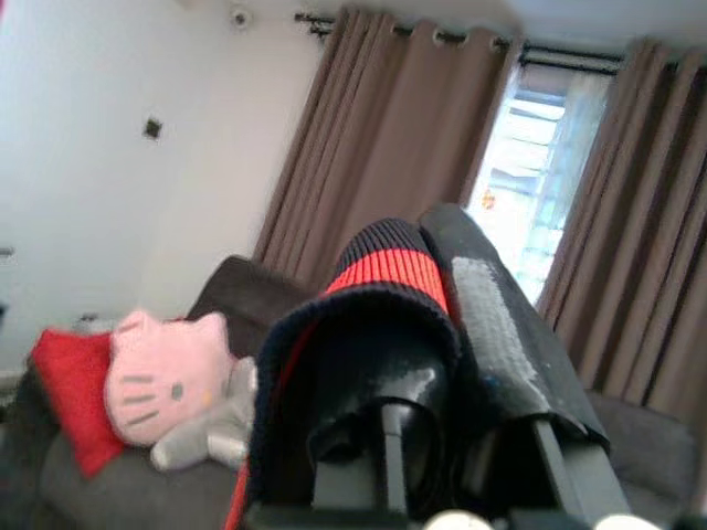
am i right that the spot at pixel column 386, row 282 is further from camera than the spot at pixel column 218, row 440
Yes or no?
No

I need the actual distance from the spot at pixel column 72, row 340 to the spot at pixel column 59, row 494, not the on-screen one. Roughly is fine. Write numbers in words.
Thirty-one centimetres

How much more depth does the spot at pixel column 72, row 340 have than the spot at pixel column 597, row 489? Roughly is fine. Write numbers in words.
Eighty-nine centimetres

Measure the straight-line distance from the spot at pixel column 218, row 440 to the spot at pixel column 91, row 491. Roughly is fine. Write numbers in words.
Twenty-six centimetres

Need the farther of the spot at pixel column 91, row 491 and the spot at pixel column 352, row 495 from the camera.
The spot at pixel column 91, row 491

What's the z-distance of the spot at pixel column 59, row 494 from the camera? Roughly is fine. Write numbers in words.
Ninety-one centimetres

